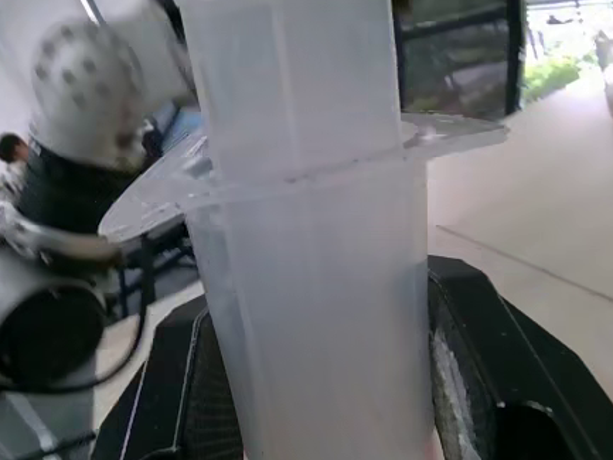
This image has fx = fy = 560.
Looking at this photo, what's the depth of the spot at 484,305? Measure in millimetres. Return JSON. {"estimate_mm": 73}
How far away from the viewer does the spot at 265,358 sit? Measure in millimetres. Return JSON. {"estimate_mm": 78}
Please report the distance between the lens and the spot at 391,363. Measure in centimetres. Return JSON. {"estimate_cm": 7.7}
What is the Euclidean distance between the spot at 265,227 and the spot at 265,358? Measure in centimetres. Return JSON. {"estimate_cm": 2.0}
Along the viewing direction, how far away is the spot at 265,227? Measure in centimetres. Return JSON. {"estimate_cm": 7.1}
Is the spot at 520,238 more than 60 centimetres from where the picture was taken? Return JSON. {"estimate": false}
